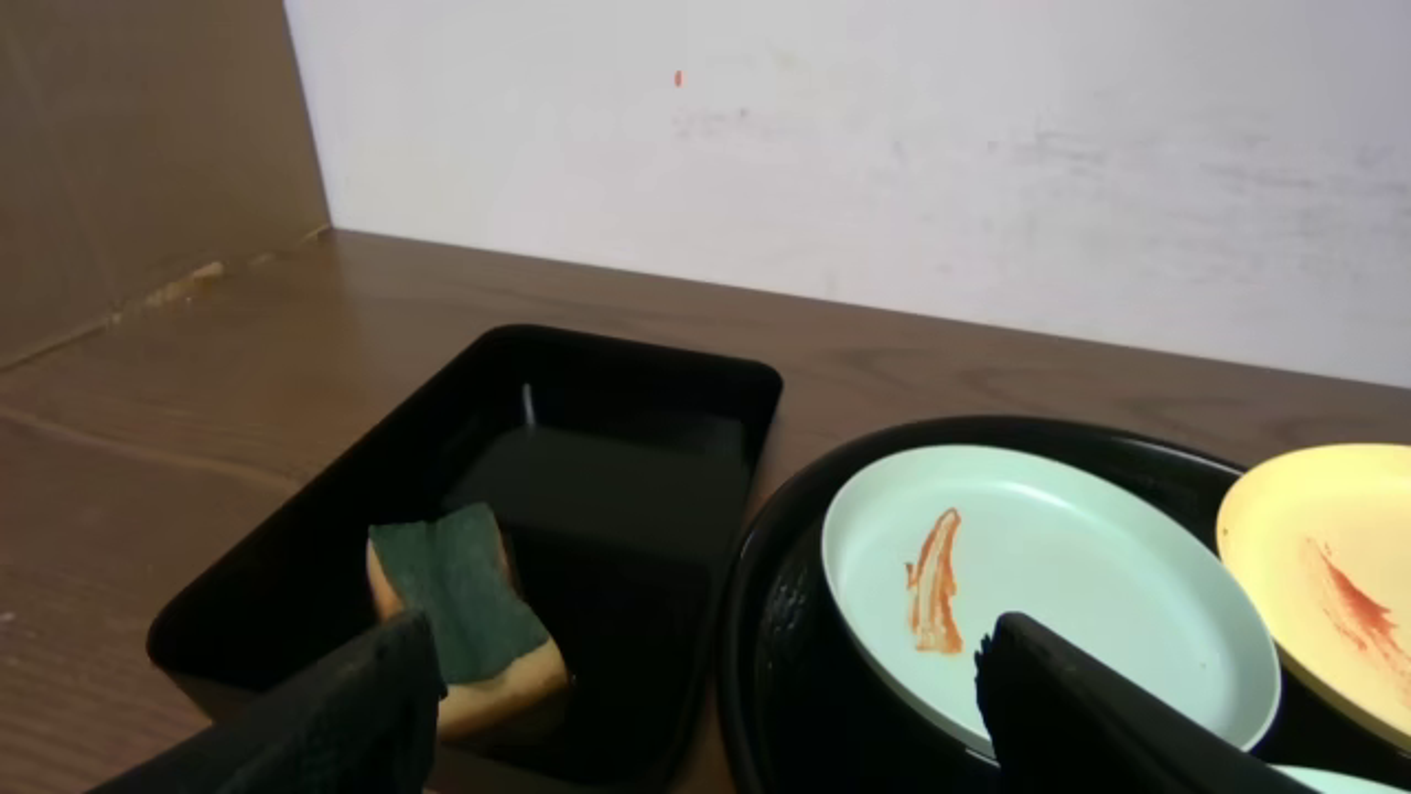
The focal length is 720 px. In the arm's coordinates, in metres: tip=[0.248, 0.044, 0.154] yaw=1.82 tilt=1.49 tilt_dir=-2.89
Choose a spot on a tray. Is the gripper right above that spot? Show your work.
Tray: at (821, 731)
Spot straight below the gripper: below the picture
Offset right in the picture ≈ 0.052 m
Offset up in the picture ≈ 0.101 m
Picture right, in the arm's axes = (cos(yaw), sin(yaw)) = (cos(1.82), sin(1.82)) = (-0.247, 0.969)
Picture up, in the arm's axes = (-sin(yaw), cos(yaw)) = (-0.969, -0.247)
Move = offset right × picture right + offset up × picture up = 0.052 × (-0.247, 0.969) + 0.101 × (-0.969, -0.247) = (-0.111, 0.025) m
Goal = tip + move = (0.248, 0.044) + (-0.111, 0.025) = (0.137, 0.069) m
Length of the move = √((-0.111)² + 0.025²) = 0.114 m
Lined up (within 0.02 m)? 0.114 ≥ 0.02, so no
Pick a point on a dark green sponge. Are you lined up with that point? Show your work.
Dark green sponge: at (437, 554)
Spot straight below the gripper: below the picture
Offset right in the picture ≈ -0.106 m
Offset up in the picture ≈ 0.158 m
Picture right, in the arm's axes = (cos(yaw), sin(yaw)) = (cos(1.82), sin(1.82)) = (-0.247, 0.969)
Picture up, in the arm's axes = (-sin(yaw), cos(yaw)) = (-0.969, -0.247)
Move = offset right × picture right + offset up × picture up = -0.106 × (-0.247, 0.969) + 0.158 × (-0.969, -0.247) = (-0.127, -0.142) m
Goal = tip + move = (0.248, 0.044) + (-0.127, -0.142) = (0.121, -0.098) m
Length of the move = √((-0.127)² + (-0.142)²) = 0.191 m
Lined up (within 0.02 m)? 0.191 ≥ 0.02, so no
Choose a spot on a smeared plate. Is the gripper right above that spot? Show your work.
Smeared plate: at (1065, 552)
Spot straight below the gripper: below the picture
Offset right in the picture ≈ 0.188 m
Offset up in the picture ≈ 0.205 m
Picture right, in the arm's axes = (cos(yaw), sin(yaw)) = (cos(1.82), sin(1.82)) = (-0.247, 0.969)
Picture up, in the arm's axes = (-sin(yaw), cos(yaw)) = (-0.969, -0.247)
Move = offset right × picture right + offset up × picture up = 0.188 × (-0.247, 0.969) + 0.205 × (-0.969, -0.247) = (-0.245, 0.132) m
Goal = tip + move = (0.248, 0.044) + (-0.245, 0.132) = (0.003, 0.176) m
Length of the move = √((-0.245)² + 0.132²) = 0.278 m
Lined up (within 0.02 m)? 0.278 ≥ 0.02, so no
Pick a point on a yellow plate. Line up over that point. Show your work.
Yellow plate: at (1315, 510)
Spot straight below the gripper: below the picture
Offset right in the picture ≈ 0.321 m
Offset up in the picture ≈ 0.223 m
Picture right, in the arm's axes = (cos(yaw), sin(yaw)) = (cos(1.82), sin(1.82)) = (-0.247, 0.969)
Picture up, in the arm's axes = (-sin(yaw), cos(yaw)) = (-0.969, -0.247)
Move = offset right × picture right + offset up × picture up = 0.321 × (-0.247, 0.969) + 0.223 × (-0.969, -0.247) = (-0.295, 0.256) m
Goal = tip + move = (0.248, 0.044) + (-0.295, 0.256) = (-0.047, 0.300) m
Length of the move = √((-0.295)² + 0.256²) = 0.391 m
Already lined up (within 0.02 m)? 0.391 ≥ 0.02, so no
